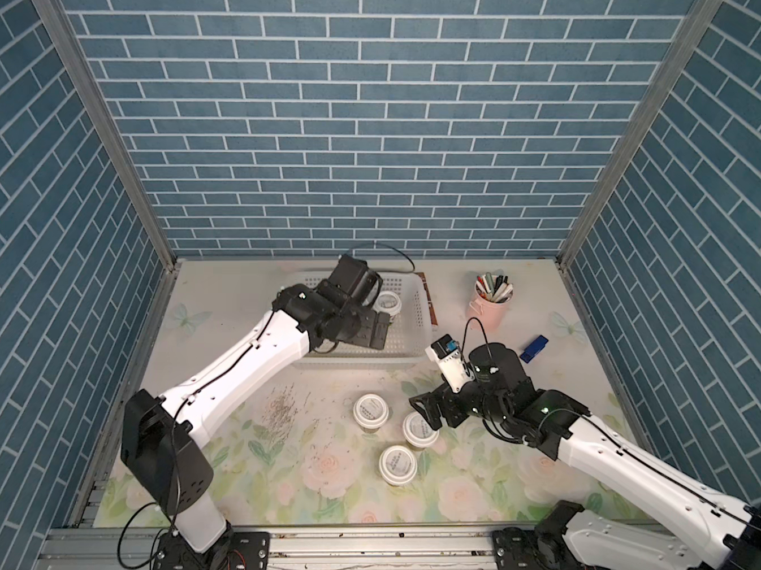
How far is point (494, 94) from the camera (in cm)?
89.8
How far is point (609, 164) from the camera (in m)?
1.02
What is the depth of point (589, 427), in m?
0.54
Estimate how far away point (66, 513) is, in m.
0.83
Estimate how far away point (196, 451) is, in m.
0.43
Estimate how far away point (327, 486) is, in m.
0.83
